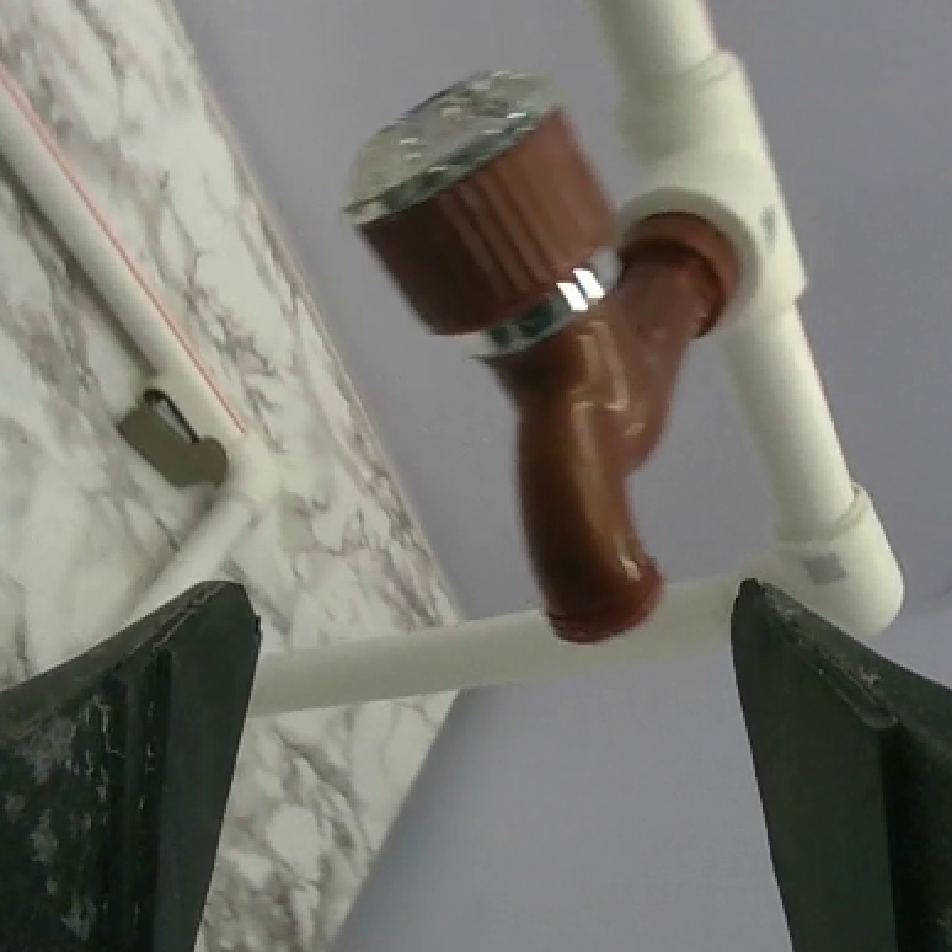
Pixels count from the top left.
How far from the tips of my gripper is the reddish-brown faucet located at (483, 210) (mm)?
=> 58 millimeters
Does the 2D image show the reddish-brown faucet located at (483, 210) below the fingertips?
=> no
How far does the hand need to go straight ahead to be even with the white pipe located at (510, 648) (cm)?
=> 10 centimeters
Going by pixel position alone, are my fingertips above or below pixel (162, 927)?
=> above
